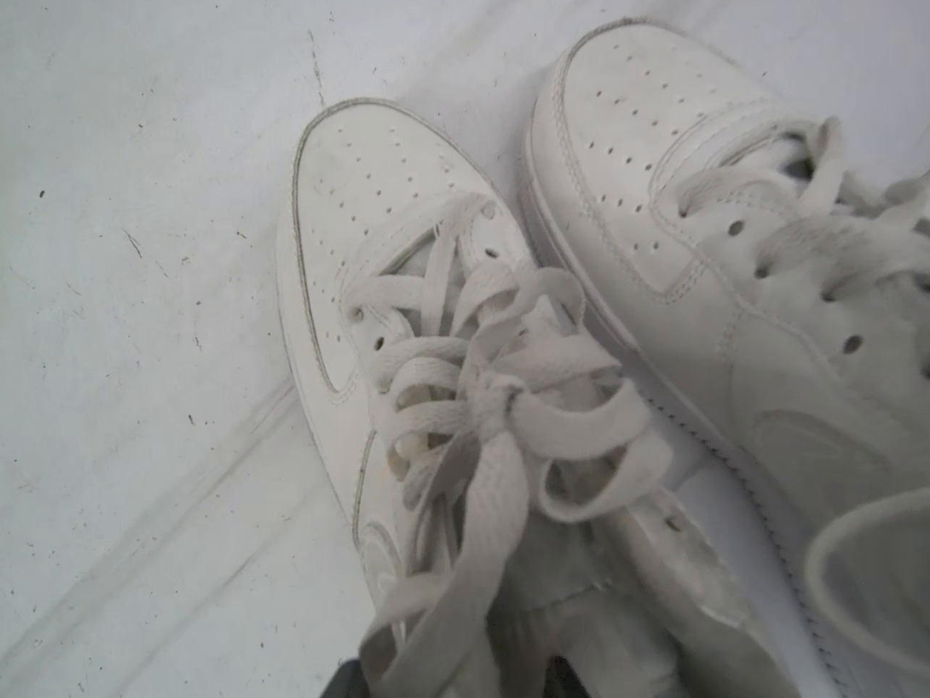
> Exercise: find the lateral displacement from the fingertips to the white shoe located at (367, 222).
Best guess: 29 millimeters to the left.
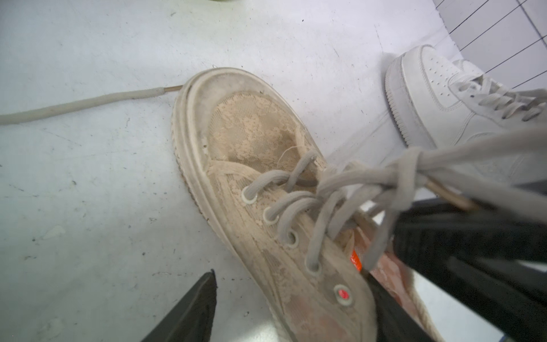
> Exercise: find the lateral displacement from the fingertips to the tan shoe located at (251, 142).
Best guess: 20 millimeters to the left.
